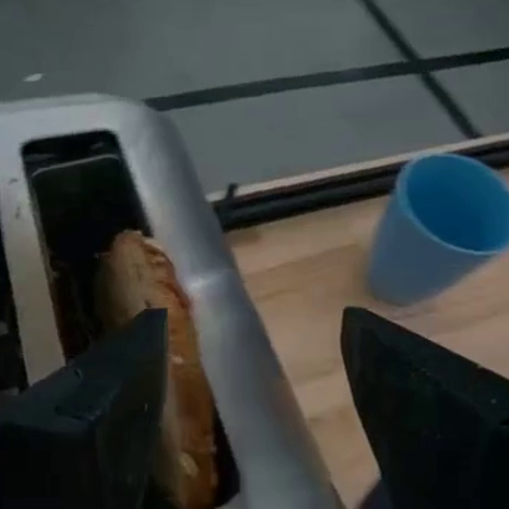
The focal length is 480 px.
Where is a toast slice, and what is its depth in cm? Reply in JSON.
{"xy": [137, 286], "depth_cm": 13.9}
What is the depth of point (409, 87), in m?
1.88
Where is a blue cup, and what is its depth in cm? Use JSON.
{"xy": [452, 221], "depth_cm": 33.3}
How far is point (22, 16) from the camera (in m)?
1.83
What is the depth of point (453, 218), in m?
0.33
